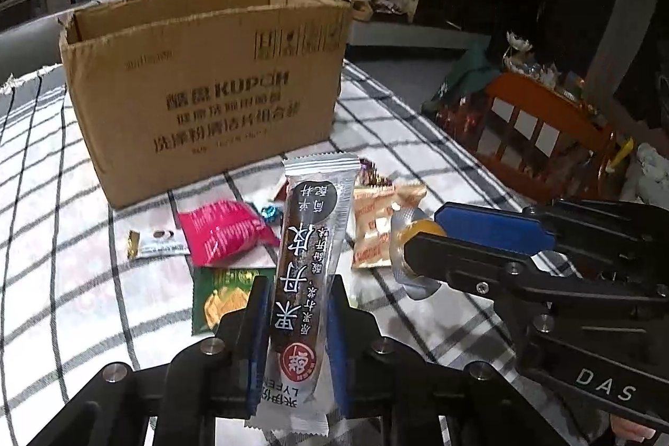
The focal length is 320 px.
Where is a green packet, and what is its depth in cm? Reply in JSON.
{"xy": [220, 290], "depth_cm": 20.8}
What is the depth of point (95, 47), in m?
0.15
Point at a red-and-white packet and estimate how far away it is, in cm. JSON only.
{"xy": [220, 231], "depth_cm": 21.6}
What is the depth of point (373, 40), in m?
2.20
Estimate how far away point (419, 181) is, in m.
0.32
